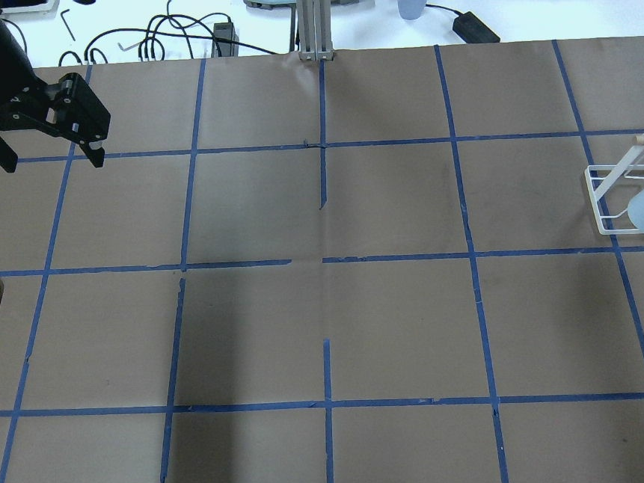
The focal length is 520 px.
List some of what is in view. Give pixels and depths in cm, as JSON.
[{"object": "black cable bundle", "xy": [161, 25], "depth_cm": 123.1}, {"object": "black allen key", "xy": [61, 15], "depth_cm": 128.8}, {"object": "blue cup on desk", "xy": [411, 10], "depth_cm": 118.7}, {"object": "aluminium frame post", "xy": [315, 33], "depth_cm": 100.2}]
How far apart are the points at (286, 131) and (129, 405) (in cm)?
56.2
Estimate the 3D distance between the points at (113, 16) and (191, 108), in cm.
45.7
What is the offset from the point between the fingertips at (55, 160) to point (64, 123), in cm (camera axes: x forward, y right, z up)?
-6.2, 3.9, 2.0
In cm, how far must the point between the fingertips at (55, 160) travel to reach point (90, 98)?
10.5
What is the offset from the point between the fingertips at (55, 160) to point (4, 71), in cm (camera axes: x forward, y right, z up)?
-13.1, 2.6, 4.1
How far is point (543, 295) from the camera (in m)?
0.84
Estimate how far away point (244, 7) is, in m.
1.25
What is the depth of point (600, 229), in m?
0.87
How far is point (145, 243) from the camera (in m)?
0.92
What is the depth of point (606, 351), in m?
0.80
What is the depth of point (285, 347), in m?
0.83
